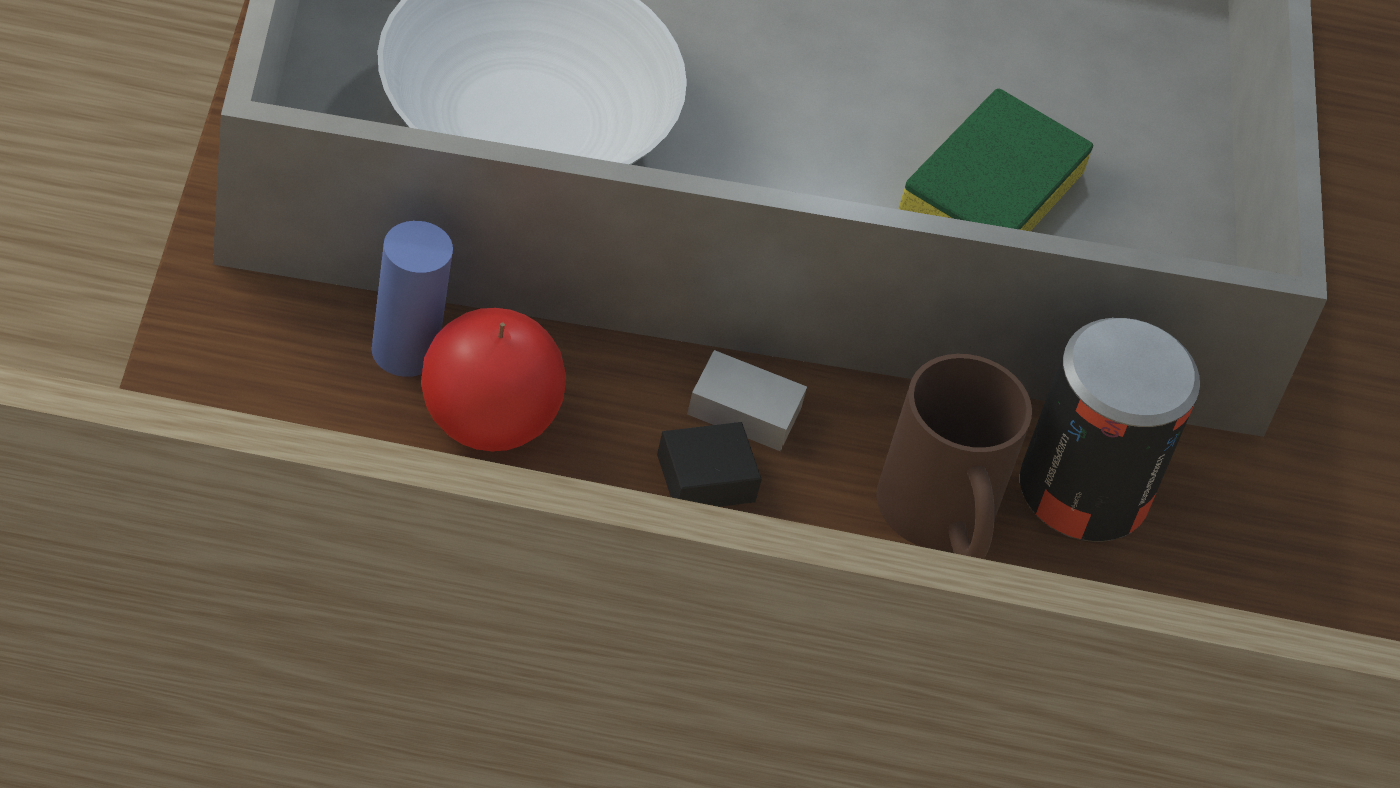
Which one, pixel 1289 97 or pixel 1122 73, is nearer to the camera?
pixel 1289 97

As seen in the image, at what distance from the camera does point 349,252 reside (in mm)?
1779

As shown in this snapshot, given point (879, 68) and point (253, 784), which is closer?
point (253, 784)

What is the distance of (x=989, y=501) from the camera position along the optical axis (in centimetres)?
167.8

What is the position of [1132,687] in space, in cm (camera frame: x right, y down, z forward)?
(18.4, 12.5, 137.2)

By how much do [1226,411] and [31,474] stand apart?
740mm

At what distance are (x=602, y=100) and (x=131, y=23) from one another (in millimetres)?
1158

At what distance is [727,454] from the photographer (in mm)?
1738

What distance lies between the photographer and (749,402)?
69.56 inches

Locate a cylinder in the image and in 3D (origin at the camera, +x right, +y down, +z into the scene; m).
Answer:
[410,296], at (-0.154, -0.052, 1.715)

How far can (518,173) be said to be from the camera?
1.720m

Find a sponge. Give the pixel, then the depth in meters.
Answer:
(999, 167), 1.897 meters

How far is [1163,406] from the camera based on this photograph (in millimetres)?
1689

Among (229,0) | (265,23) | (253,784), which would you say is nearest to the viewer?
(253,784)

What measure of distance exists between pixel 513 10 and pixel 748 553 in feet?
2.197

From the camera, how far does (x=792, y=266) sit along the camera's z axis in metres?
1.758

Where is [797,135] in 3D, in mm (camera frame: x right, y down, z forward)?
(58, -154, 1925)

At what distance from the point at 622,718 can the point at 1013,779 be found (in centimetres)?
17.6

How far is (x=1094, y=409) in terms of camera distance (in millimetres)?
1686
